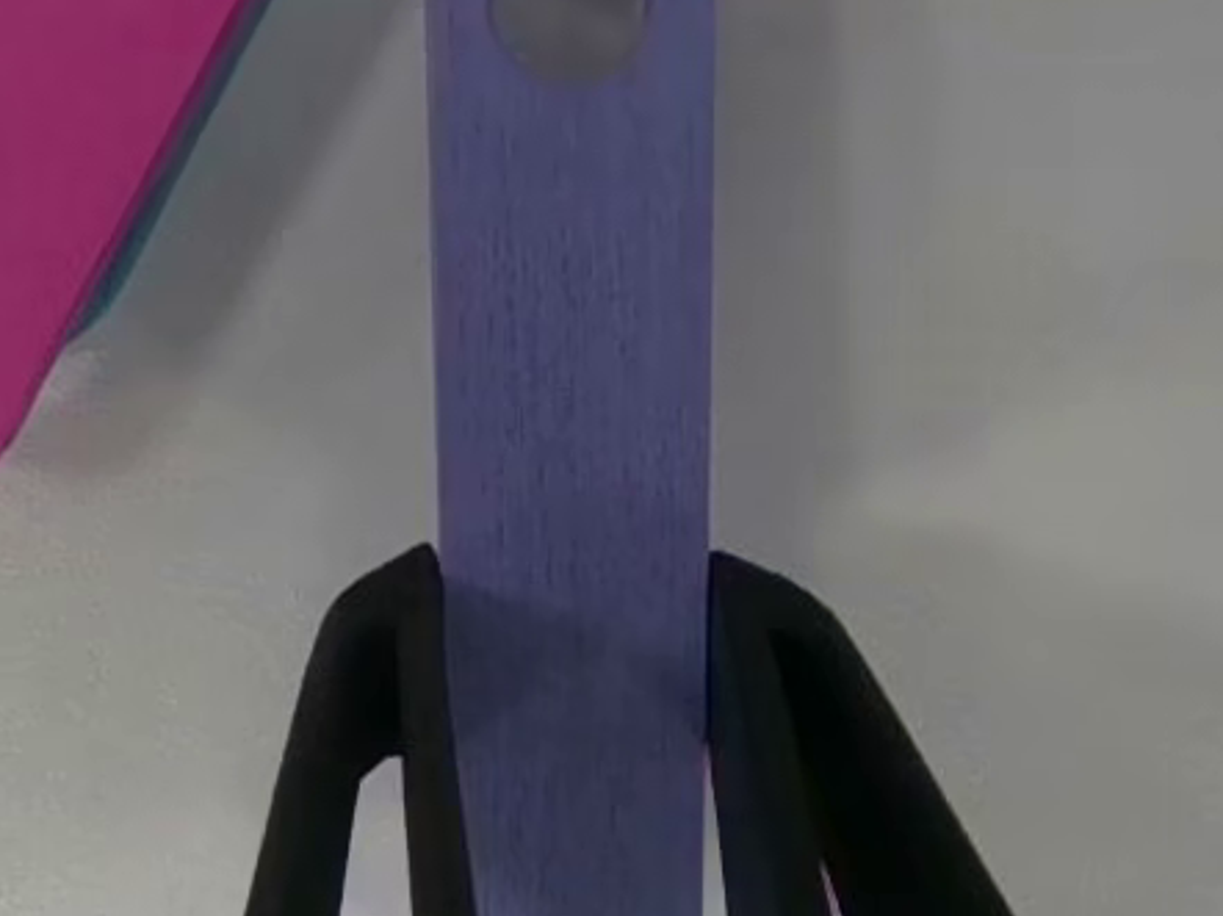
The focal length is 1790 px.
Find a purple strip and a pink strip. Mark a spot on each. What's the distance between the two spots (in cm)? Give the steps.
Purple strip: pixel (571, 305), depth ≈ 11.1 cm
Pink strip: pixel (48, 62), depth ≈ 11.3 cm
Offset across the image ≈ 3.7 cm
Depth offset = 11.3 - 11.1 = 0.2 cm
Distance = √(offset across the image² + depth offset²) = √(3.7² + 0.2²) = 3.7 cm
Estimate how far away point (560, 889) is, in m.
0.124
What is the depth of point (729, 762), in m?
0.111
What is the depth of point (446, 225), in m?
0.110
